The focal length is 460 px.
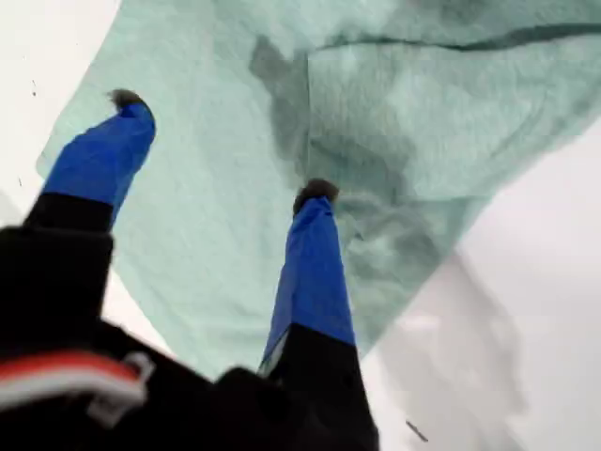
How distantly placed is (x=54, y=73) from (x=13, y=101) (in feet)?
0.189

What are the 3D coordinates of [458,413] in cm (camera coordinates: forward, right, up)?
(28.3, 9.8, -11.5)

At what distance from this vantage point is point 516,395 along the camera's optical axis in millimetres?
260

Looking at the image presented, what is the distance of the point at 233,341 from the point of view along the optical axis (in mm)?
341

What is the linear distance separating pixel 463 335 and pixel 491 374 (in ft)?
0.090

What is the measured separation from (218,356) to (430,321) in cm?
17.0

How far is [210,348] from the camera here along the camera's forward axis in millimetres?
354

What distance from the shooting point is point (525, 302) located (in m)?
0.233

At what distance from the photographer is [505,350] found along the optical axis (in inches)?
9.90

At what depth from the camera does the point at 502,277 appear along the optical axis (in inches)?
9.22

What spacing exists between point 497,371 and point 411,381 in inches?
2.07

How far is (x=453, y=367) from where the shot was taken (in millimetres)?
272

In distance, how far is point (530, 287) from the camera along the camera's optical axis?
0.229 meters

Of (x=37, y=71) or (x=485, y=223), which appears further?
(x=37, y=71)

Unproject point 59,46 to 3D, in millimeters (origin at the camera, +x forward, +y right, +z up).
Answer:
(301, -154, 116)
